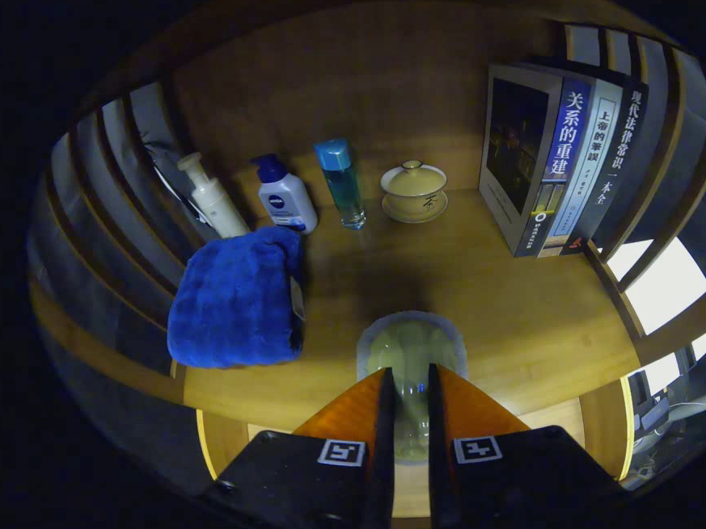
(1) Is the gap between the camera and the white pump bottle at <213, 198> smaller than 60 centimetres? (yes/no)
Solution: Yes.
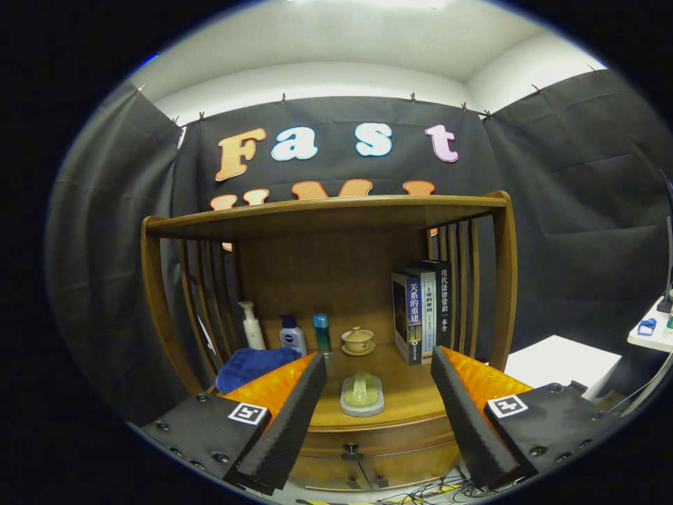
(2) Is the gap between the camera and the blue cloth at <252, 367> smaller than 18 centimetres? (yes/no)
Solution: No.
